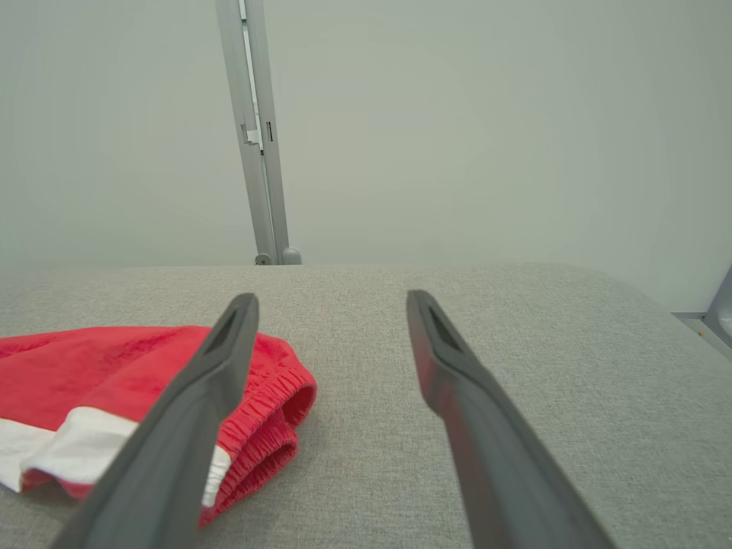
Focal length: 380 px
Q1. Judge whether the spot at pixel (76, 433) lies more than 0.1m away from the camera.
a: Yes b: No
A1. a

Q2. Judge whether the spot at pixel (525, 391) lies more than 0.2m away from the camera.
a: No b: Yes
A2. b

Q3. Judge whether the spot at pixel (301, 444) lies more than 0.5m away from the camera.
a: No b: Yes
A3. a

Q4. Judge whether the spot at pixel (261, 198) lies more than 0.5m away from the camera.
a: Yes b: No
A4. a

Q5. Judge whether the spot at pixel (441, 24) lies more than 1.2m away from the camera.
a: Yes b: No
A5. b

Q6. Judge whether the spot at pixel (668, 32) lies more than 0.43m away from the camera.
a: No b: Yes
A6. b

